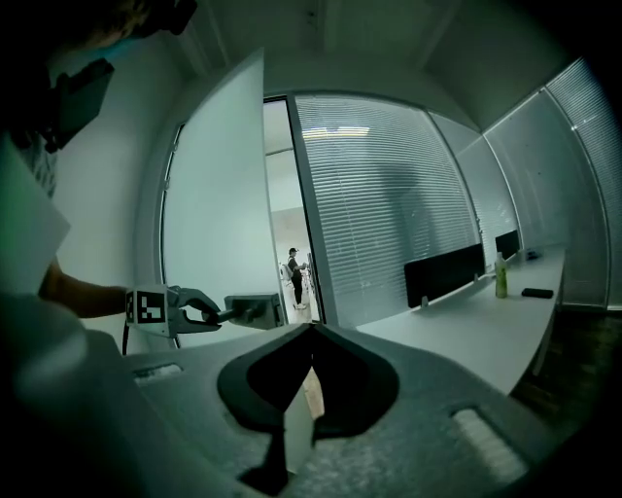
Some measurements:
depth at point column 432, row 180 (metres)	0.772
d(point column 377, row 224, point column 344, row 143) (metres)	0.529
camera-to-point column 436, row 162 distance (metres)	0.793
